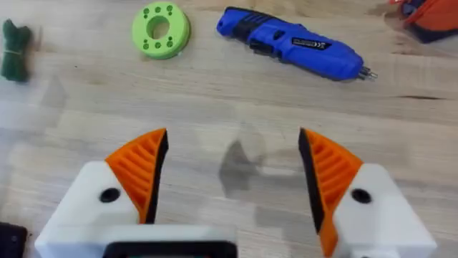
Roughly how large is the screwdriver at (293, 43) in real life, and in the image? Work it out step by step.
True size ≈ 22.1 cm
Edges: (220, 17), (370, 71)
Apparent size = √((370 - 220)² + (71 - 17)²) = 159 px
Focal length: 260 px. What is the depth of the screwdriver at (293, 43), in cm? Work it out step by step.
Depth = focal length · true size / apparent size = 260 · 22.1 / 159 = 36.1 cm
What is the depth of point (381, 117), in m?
0.36
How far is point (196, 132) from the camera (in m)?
0.40
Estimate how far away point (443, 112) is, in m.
0.35
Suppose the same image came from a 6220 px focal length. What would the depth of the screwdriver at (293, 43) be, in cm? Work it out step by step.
Depth = focal length · true size / apparent size = 6220 · 22.1 / 159 = 864.5 cm
